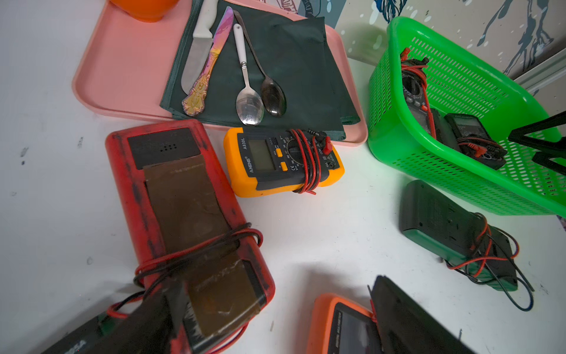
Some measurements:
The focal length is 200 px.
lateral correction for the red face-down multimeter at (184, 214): Left.
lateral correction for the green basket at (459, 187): Right.
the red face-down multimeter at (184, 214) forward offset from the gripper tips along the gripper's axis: 7.1 centimeters.
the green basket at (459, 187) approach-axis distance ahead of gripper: 20.6 centimeters.
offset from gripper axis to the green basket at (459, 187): Right 28.3 centimeters, down 7.1 centimeters.
